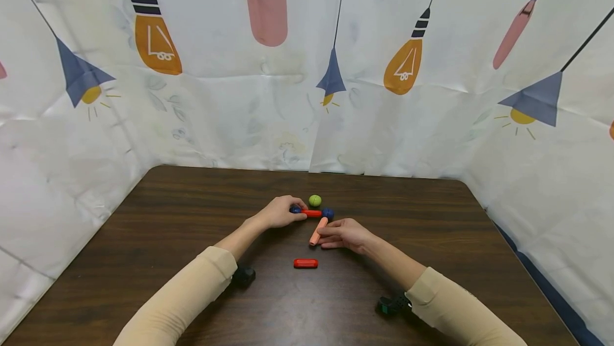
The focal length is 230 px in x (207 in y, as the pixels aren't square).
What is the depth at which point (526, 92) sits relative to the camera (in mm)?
540

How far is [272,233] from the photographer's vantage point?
1.860 feet

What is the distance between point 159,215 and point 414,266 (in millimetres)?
599

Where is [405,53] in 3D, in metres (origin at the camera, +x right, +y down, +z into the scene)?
(0.198, -0.267, 0.452)

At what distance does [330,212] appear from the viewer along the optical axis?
58.5 centimetres

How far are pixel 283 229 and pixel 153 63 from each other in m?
0.510

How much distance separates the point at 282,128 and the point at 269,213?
27.8cm

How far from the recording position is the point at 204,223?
1.879 ft

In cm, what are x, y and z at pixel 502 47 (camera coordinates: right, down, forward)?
(40.3, -28.6, 45.6)

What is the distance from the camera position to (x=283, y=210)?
0.510m

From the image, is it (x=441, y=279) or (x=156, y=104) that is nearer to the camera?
(x=441, y=279)

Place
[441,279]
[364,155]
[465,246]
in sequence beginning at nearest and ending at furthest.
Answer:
[441,279]
[465,246]
[364,155]

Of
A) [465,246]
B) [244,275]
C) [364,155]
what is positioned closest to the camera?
[244,275]

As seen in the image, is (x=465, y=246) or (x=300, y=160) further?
(x=300, y=160)

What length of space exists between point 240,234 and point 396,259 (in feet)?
0.986

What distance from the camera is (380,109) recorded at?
0.595 m

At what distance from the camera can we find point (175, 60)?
50.2 centimetres

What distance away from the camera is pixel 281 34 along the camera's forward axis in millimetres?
468

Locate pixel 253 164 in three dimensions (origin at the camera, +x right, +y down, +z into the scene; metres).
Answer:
(-0.165, -0.030, 0.718)

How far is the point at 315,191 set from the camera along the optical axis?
2.220ft

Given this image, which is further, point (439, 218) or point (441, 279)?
point (439, 218)

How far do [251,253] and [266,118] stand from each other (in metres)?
0.377

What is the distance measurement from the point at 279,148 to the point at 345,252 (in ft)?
1.229
